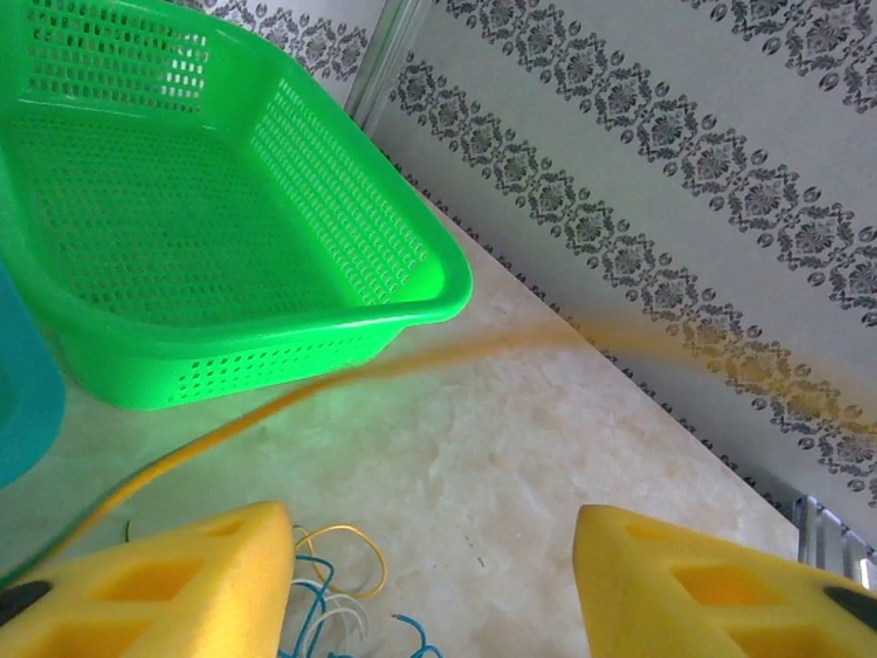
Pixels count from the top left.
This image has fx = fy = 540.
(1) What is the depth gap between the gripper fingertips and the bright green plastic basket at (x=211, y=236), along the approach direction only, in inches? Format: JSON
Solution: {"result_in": 13.1}
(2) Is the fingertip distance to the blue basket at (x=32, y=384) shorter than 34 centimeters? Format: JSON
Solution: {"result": true}
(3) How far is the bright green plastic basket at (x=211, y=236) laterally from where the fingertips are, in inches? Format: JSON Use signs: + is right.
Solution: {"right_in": -6.7}
